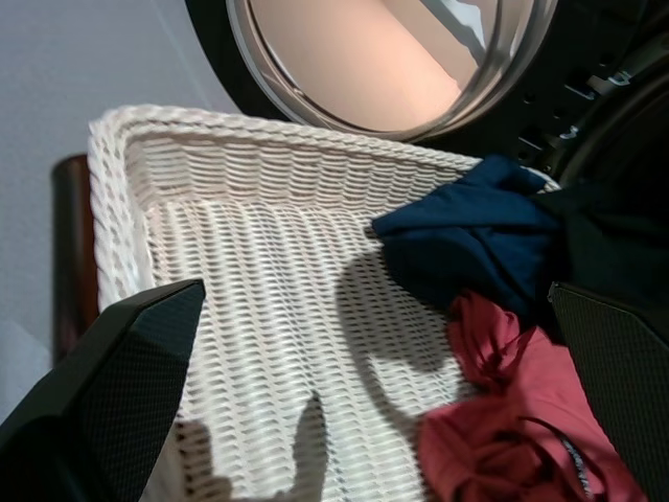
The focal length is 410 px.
If I'm looking through this camera, how far away is the spot at (x=496, y=54)?
Answer: 0.355 m
Find the real distance, not the image one, between the spot at (x=552, y=485) and the spot at (x=252, y=118).
Answer: 0.293 m
What's the depth of the spot at (x=552, y=485) in this frame?
Answer: 0.242 m
Checking: how far is the spot at (x=475, y=173) from my camera right now?
Answer: 0.374 m
How much further away from here is the spot at (x=244, y=32) than the spot at (x=221, y=364)?
Answer: 0.129 m
